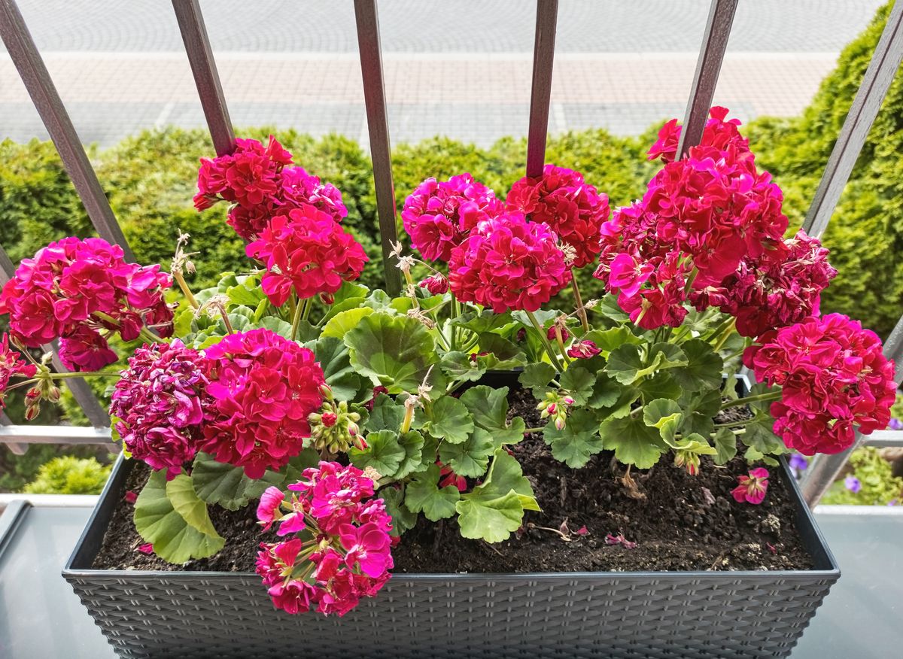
Operator: width of the green geranium leaf seen at [172, 522]?
(A) 2.7 in
(B) 1.4 in
Robot: A
Operator: How much length does the dark gray planter have?
(A) 4.8 in
(B) 48.0 in
(C) 10.3 in
(D) 22.3 in
Robot: D
Operator: how long is the thing, the planter rim
(A) 61.5 in
(B) 13.9 in
(C) 37.4 in
(D) 22.8 in
Robot: D
